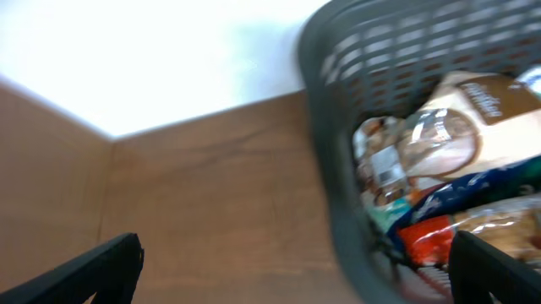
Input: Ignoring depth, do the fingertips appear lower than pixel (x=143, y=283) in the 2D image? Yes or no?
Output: no
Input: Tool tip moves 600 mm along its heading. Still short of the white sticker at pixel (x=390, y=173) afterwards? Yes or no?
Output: no
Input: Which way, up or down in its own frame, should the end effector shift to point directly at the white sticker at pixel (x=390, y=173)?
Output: down
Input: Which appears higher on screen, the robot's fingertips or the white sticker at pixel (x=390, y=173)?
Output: the white sticker at pixel (x=390, y=173)
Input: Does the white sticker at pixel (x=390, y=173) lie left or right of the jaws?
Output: right
